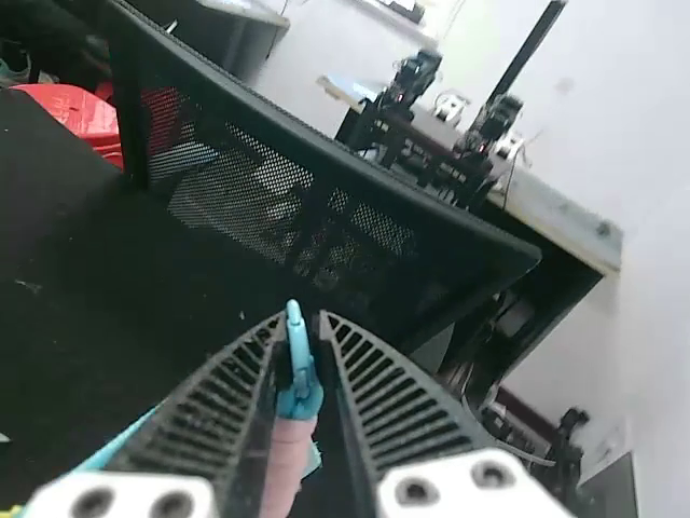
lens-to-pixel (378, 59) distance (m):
2.2
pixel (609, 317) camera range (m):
1.6
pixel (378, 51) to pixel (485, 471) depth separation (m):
2.1
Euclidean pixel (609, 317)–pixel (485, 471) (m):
1.8
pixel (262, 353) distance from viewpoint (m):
0.1
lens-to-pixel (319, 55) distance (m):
2.4
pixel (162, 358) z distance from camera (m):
0.4
